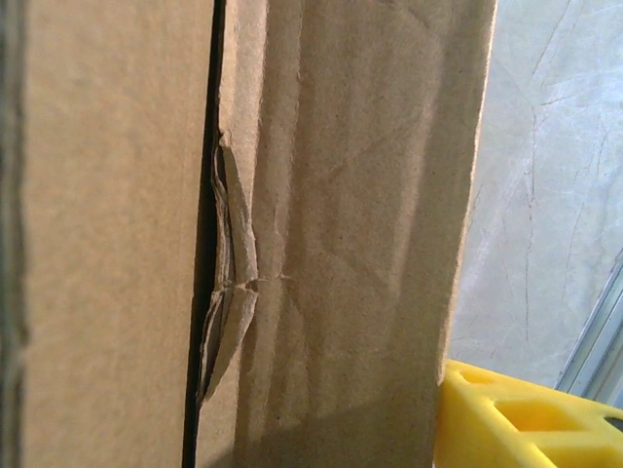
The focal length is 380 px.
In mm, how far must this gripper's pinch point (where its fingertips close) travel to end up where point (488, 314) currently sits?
177

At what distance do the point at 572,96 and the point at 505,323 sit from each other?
0.453ft

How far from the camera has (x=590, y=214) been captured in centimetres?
22.4

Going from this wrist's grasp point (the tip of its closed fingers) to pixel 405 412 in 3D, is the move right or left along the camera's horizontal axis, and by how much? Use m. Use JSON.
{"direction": "right", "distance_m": 0.019}

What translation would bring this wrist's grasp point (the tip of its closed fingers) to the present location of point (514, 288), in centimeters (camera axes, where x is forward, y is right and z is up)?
(13.6, 12.5, 0.3)

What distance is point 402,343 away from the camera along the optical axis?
0.073 metres

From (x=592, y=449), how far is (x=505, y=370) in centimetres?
20.0

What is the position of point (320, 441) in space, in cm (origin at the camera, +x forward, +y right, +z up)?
(7.6, 0.3, -4.1)

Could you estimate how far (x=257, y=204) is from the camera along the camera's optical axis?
2.80 inches

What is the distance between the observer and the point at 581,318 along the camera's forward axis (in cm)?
22.9

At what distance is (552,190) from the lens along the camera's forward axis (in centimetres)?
22.3

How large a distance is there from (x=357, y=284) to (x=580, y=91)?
22.7 cm

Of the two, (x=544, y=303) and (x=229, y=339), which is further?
(x=544, y=303)

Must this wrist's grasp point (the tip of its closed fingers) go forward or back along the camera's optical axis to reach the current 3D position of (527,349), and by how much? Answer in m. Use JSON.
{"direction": "forward", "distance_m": 0.139}

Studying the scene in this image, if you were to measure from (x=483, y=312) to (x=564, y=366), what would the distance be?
0.199 ft

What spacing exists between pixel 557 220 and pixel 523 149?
0.047 m

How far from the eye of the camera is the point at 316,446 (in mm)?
76

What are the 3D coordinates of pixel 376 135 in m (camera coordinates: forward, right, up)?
(0.069, 0.013, 0.018)

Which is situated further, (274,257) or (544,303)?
(544,303)

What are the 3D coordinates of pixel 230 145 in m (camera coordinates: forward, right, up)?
(0.066, -0.013, 0.016)

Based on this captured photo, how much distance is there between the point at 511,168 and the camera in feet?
0.731

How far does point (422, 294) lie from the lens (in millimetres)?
72

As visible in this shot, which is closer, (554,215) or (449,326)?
(449,326)

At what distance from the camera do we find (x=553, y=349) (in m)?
0.231

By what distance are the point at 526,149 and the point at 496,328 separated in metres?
0.108
